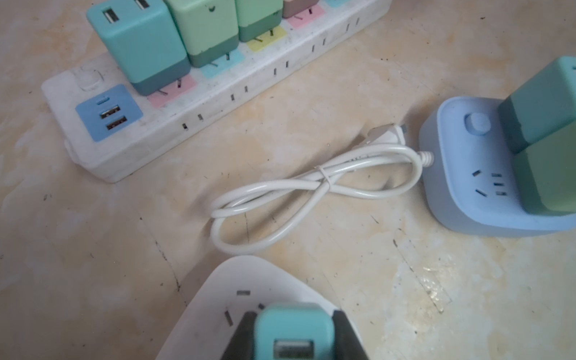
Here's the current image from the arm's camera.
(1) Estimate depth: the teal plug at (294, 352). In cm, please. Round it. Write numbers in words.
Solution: Seven centimetres.
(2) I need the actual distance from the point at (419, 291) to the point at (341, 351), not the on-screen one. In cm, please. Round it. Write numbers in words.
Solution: Twelve centimetres.
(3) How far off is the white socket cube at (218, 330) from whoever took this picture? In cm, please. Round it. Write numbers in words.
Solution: Thirteen centimetres.
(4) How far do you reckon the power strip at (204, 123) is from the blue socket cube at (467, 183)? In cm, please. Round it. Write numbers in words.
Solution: Twenty centimetres.
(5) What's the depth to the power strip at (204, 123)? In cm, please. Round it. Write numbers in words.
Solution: Twenty centimetres.
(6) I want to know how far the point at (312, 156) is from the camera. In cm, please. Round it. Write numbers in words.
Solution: Twenty centimetres.
